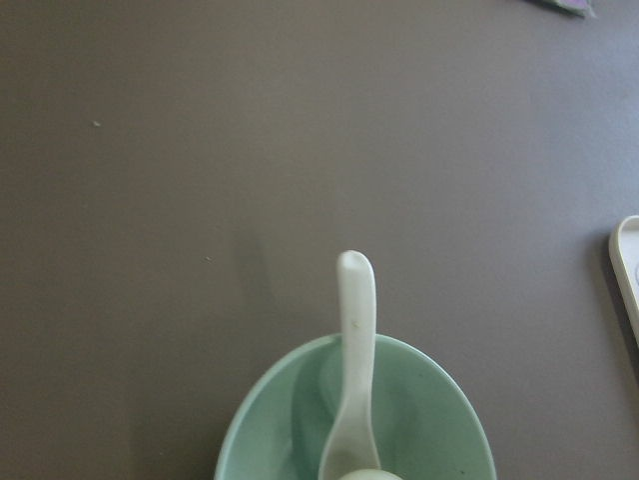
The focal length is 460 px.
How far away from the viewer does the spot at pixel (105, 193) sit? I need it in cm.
26.3 centimeters

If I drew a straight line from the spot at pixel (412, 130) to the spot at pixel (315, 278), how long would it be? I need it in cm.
14.5 centimeters

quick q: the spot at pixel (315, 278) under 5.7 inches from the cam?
no

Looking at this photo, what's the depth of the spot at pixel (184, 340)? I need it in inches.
9.9 inches

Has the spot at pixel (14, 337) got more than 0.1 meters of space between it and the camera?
yes

